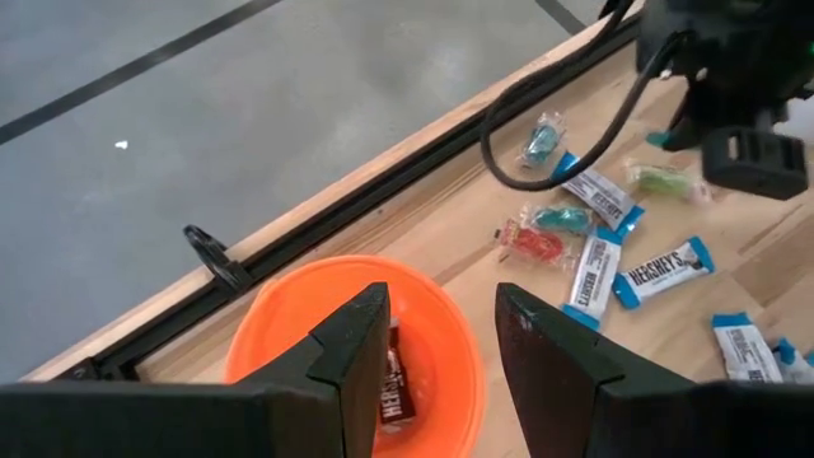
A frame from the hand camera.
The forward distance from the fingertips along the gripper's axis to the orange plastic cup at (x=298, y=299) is 136 mm.
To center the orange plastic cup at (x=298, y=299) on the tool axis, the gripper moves 82 mm to the left and 75 mm down.
